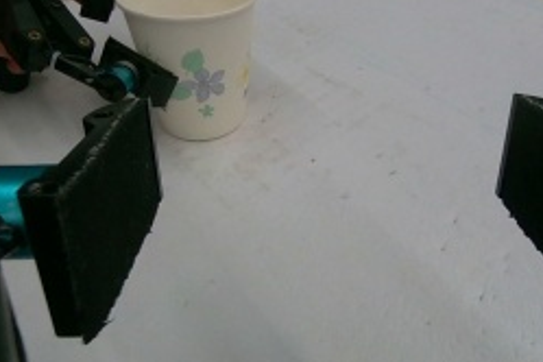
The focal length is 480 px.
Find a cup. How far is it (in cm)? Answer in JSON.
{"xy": [184, 3], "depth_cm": 27.5}
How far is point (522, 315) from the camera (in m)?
0.197
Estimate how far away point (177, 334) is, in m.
0.191
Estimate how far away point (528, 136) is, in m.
0.100
